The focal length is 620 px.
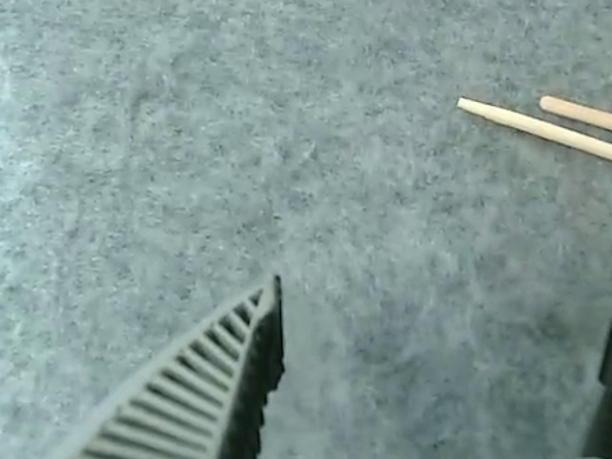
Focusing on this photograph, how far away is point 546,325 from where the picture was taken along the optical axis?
0.180 metres

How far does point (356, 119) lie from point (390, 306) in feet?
0.209

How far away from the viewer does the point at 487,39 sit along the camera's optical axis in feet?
0.700

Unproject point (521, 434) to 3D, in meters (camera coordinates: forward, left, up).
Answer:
(0.171, -0.060, -0.057)

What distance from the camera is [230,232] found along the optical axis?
0.630 feet

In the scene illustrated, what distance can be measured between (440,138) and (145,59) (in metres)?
0.104

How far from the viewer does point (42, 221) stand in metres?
0.197

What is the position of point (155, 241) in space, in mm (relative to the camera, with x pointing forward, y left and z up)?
(192, 45, -4)

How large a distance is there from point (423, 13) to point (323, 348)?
0.406 ft

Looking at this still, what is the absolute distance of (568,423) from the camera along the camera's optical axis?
0.561ft

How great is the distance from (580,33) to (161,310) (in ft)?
0.558

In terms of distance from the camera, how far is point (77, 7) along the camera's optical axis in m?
0.225

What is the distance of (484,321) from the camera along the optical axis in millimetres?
181

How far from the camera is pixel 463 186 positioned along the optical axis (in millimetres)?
194

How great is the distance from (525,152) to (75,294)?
146 millimetres

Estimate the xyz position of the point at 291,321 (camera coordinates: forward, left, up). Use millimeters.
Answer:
(182, 4, -27)

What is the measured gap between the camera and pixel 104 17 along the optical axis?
223mm

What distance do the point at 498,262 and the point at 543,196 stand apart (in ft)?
0.089
